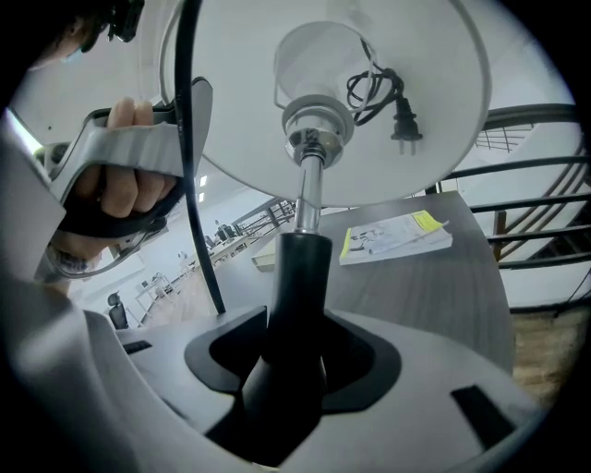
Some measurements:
Quick sanity check: the spot at pixel 369,219 more than 20 cm out from the camera? Write 1 for yes and 0 for no. 1
Say whether the spot at pixel 376,311 is located less than 40 cm from the camera that shot this. Write 1 for yes and 0 for no. 1
How much extra depth does the spot at pixel 397,213 have over the spot at pixel 332,125? Reply in plain English. Taking the spot at pixel 332,125 as the reference, the spot at pixel 397,213 is farther away by 35.2 cm.
